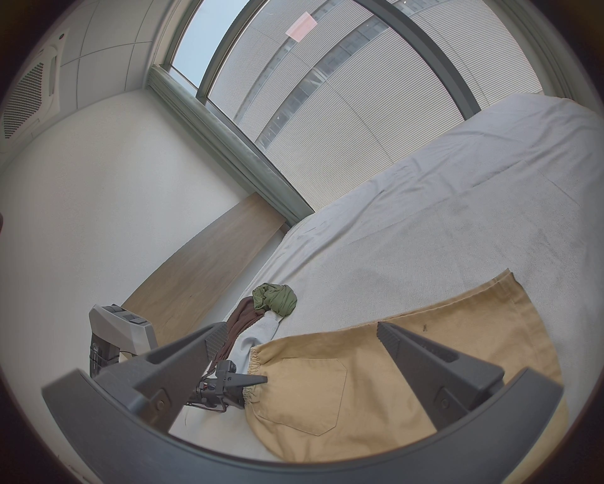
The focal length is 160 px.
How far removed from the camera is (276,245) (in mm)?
1416

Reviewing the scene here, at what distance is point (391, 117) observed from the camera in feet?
2.564

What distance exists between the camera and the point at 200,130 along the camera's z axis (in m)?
1.139

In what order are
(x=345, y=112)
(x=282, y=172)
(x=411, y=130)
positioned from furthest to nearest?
(x=282, y=172) → (x=345, y=112) → (x=411, y=130)

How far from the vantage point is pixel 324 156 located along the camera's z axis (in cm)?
113.2

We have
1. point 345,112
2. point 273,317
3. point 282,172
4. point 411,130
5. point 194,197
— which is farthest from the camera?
point 282,172

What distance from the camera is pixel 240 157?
1.197 m

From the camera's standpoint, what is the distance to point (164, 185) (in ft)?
3.177

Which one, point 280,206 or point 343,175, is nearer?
point 343,175

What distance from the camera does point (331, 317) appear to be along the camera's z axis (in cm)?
33.2

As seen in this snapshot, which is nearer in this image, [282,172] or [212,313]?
[212,313]

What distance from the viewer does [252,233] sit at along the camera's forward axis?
123.6 centimetres

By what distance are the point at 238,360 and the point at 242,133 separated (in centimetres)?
163.0

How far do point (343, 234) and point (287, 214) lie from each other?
902 mm

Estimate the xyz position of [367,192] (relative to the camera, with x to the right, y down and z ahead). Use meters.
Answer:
(0.335, -0.250, 0.770)

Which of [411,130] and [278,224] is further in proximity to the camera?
[278,224]

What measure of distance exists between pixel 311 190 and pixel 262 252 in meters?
0.660

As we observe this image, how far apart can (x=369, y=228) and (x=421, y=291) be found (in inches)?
11.97

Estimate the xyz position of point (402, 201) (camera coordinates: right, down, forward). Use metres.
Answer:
(0.323, -0.129, 0.460)

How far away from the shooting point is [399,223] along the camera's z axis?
0.398m

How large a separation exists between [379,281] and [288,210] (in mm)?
1179

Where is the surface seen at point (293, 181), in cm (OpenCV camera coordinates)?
(-7.0, -52.6, 137.4)

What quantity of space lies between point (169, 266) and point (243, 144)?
1055 mm
